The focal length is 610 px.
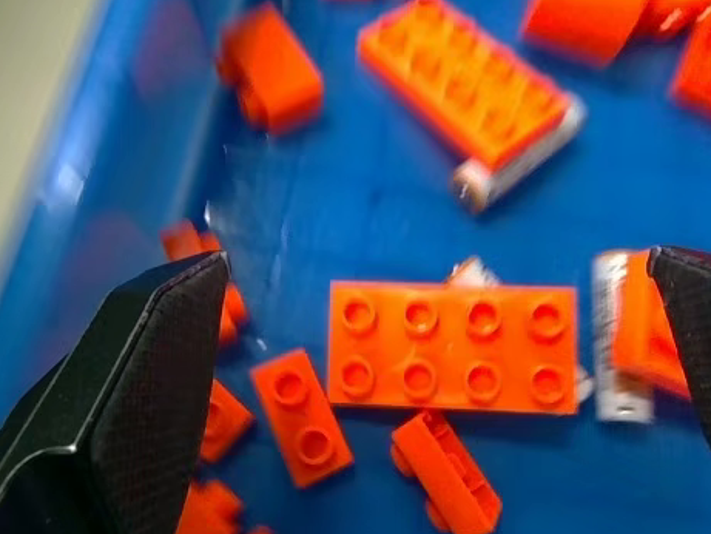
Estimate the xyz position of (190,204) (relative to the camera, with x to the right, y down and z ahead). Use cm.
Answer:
(-4.5, -1.7, 16.5)

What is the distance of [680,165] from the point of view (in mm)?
192

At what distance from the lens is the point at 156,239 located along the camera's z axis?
0.151 metres

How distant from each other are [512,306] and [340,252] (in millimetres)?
50

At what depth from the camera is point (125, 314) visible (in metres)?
0.072

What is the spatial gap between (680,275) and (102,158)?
108 mm

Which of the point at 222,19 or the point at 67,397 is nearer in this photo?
the point at 67,397

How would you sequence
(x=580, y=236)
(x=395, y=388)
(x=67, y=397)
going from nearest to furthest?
(x=67, y=397) < (x=395, y=388) < (x=580, y=236)

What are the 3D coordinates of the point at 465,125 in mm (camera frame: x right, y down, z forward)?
(31, -40, 172)

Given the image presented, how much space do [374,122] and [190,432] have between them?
0.126 metres

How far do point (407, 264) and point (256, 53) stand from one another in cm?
7.6

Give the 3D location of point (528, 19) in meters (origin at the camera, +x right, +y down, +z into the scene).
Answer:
(0.056, -0.081, 0.193)

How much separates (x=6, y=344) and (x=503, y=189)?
0.440 ft

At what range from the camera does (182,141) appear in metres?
0.160

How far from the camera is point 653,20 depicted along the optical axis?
0.198 metres

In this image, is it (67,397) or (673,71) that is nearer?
(67,397)

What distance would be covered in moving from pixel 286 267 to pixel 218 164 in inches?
1.47

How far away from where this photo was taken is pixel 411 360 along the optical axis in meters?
0.149

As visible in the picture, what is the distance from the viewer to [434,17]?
185 millimetres

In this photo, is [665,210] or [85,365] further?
[665,210]

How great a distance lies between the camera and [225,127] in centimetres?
17.7

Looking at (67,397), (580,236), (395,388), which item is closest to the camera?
(67,397)

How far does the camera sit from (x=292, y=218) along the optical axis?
17.4 cm
